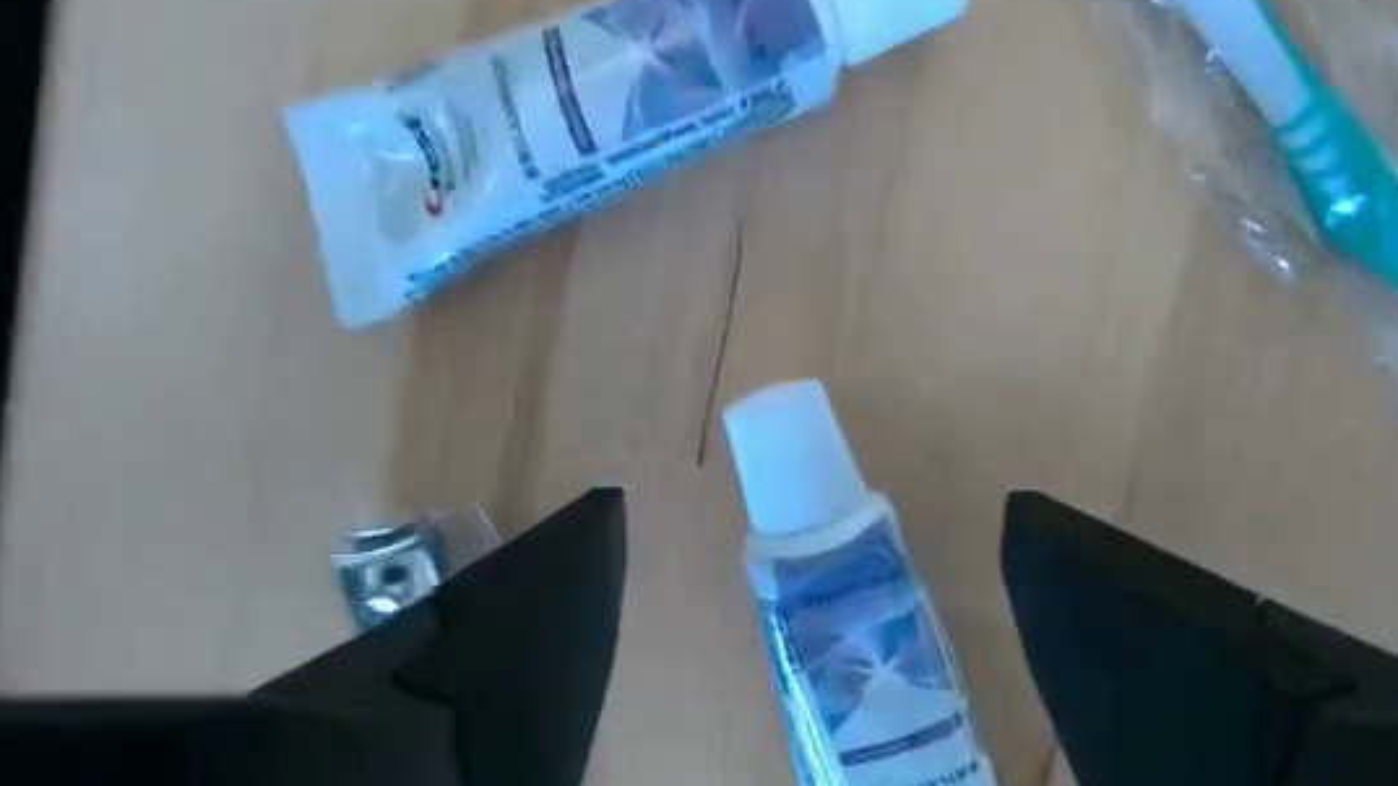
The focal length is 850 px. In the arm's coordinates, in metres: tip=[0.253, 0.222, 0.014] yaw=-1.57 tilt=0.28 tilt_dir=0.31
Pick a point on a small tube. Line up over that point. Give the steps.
Small tube: pixel (842, 610)
Spot straight below the gripper: (825, 512)
Offset right in the image ≈ 0.002 m
Offset up in the image ≈ -0.013 m
Image right, in the arm's axes = (cos(yaw), sin(yaw)) = (cos(-1.57), sin(-1.57)) = (0.001, -1.000)
Image up, in the arm's axes = (-sin(yaw), cos(yaw)) = (1.000, 0.001)
Move = offset right × image right + offset up × image up = 0.002 × (0.001, -1.000) + (-0.013) × (1.000, 0.001) = (-0.013, -0.002) m
New position = tip + move = (0.253, 0.222) + (-0.013, -0.002) = (0.240, 0.220) m
Distance to move = √((-0.013)² + (-0.002)²) = 0.013 m
Already lined up (within 0.02 m)? 0.013 < 0.02, so yes
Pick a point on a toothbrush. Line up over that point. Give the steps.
Toothbrush: pixel (1334, 180)
Spot straight below the gripper: (825, 512)
Offset right in the image ≈ 0.069 m
Offset up in the image ≈ 0.047 m
Image right, in the arm's axes = (cos(yaw), sin(yaw)) = (cos(-1.57), sin(-1.57)) = (0.001, -1.000)
Image up, in the arm's axes = (-sin(yaw), cos(yaw)) = (1.000, 0.001)
Move = offset right × image right + offset up × image up = 0.069 × (0.001, -1.000) + 0.047 × (1.000, 0.001) = (0.047, -0.069) m
New position = tip + move = (0.253, 0.222) + (0.047, -0.069) = (0.300, 0.153) m
Distance to move = √(0.047² + (-0.069)²) = 0.083 m
Already lined up (within 0.02 m)? 0.083 ≥ 0.02, so no
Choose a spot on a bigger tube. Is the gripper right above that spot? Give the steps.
Bigger tube: pixel (618, 89)
Spot straight below the gripper: (825, 512)
Offset right in the image ≈ -0.029 m
Offset up in the image ≈ 0.058 m
Image right, in the arm's axes = (cos(yaw), sin(yaw)) = (cos(-1.57), sin(-1.57)) = (0.001, -1.000)
Image up, in the arm's axes = (-sin(yaw), cos(yaw)) = (1.000, 0.001)
Move = offset right × image right + offset up × image up = -0.029 × (0.001, -1.000) + 0.058 × (1.000, 0.001) = (0.058, 0.029) m
New position = tip + move = (0.253, 0.222) + (0.058, 0.029) = (0.311, 0.251) m
Distance to move = √(0.058² + 0.029²) = 0.065 m
Lined up (within 0.02 m)? 0.065 ≥ 0.02, so no
